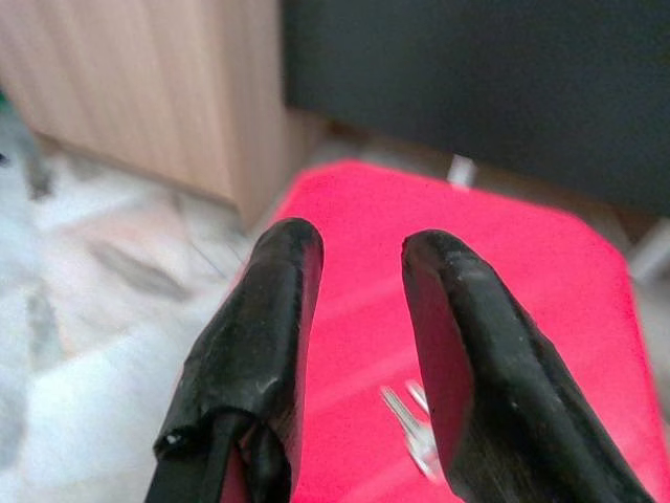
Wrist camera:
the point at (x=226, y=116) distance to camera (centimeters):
68
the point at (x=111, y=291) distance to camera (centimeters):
78
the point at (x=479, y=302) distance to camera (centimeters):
7
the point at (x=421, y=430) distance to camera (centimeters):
21
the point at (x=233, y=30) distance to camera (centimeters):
60
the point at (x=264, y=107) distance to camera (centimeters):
76
